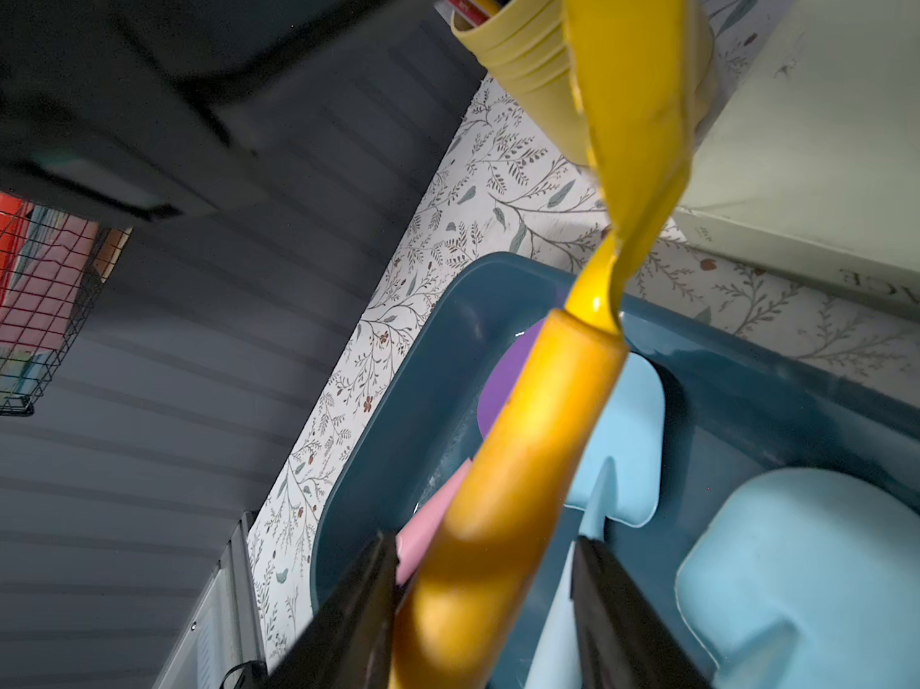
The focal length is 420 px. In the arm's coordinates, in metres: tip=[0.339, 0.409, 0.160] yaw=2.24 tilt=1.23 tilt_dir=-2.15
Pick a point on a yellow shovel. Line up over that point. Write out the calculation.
Yellow shovel: pixel (439, 642)
Where the gripper would land: (702, 606)
Offset right in the picture ≈ 0.003 m
Offset up in the picture ≈ -0.014 m
Picture right, in the arm's axes = (cos(yaw), sin(yaw)) = (cos(2.24), sin(2.24)) = (-0.620, 0.784)
Picture up, in the arm's axes = (-sin(yaw), cos(yaw)) = (-0.784, -0.620)
Move = offset right × picture right + offset up × picture up = 0.003 × (-0.620, 0.784) + (-0.014) × (-0.784, -0.620) = (0.009, 0.011) m
Target = tip + move = (0.339, 0.409) + (0.009, 0.011) = (0.348, 0.420) m
Length of the move = √(0.009² + 0.011²) = 0.014 m
Lined up before moving (within 0.02 m)? 0.014 < 0.02, so yes
